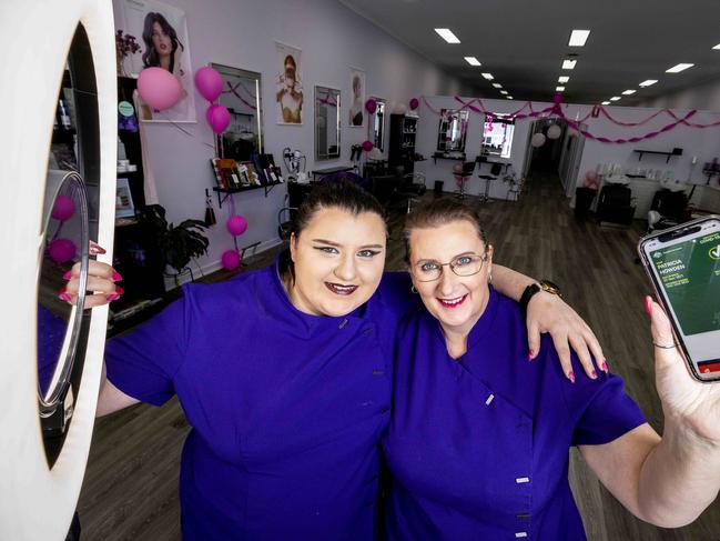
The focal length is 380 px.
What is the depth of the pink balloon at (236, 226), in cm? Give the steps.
Edge pixels: (236, 214), (236, 236)
True size ≈ 27.1 cm
Size in the image = 236 - 214 = 22 px
Depth = focal length × true size / size in the image = 380 × 27.1 / 22 = 468.1 cm
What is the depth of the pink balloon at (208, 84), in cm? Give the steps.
Edge pixels: (209, 65), (209, 102)
True size ≈ 38.3 cm
Size in the image = 102 - 65 = 37 px
Depth = focal length × true size / size in the image = 380 × 38.3 / 37 = 393.4 cm
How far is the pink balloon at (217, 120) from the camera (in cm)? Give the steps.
Edge pixels: (217, 102), (217, 134)
True size ≈ 35.1 cm
Size in the image = 134 - 102 = 32 px
Depth = focal length × true size / size in the image = 380 × 35.1 / 32 = 416.8 cm
